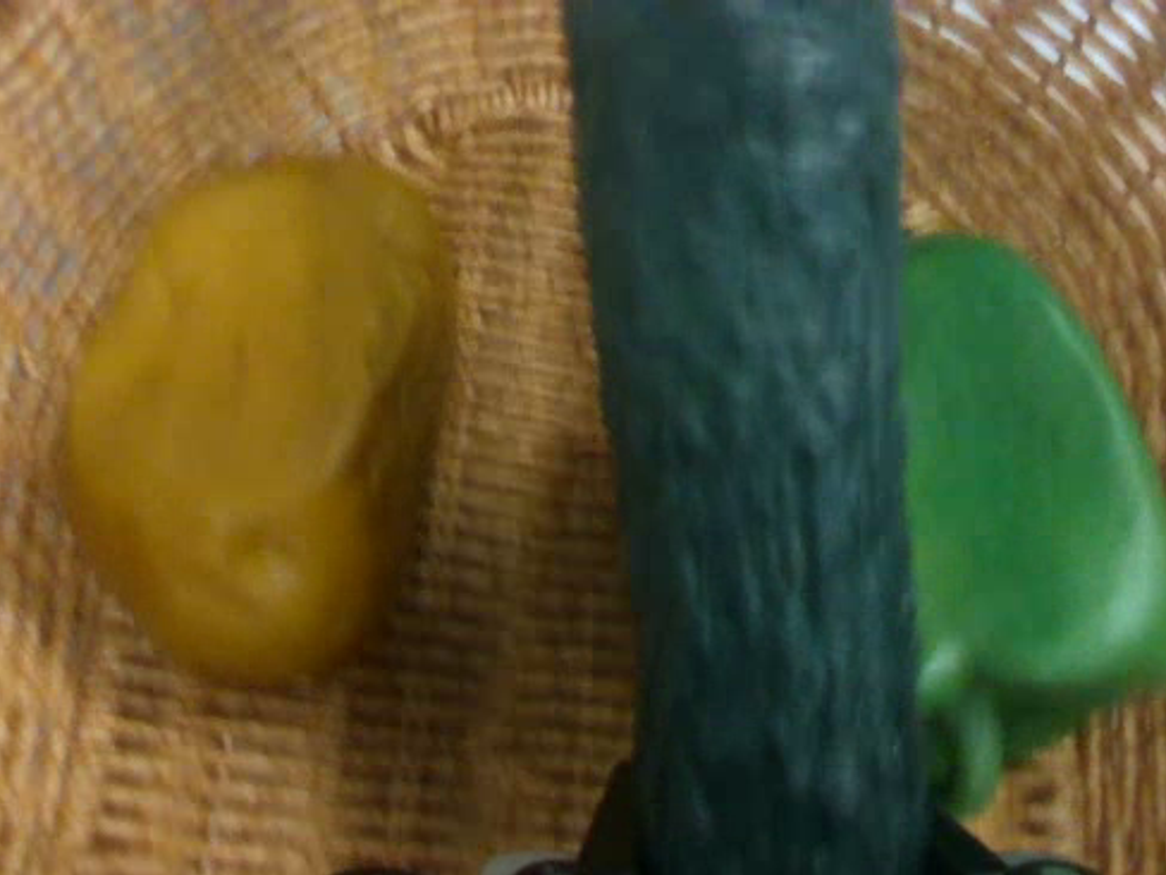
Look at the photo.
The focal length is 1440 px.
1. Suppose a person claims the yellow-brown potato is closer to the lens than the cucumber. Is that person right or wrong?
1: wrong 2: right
1
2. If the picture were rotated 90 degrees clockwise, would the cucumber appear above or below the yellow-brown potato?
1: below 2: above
1
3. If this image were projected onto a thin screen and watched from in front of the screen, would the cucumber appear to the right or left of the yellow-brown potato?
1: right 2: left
1
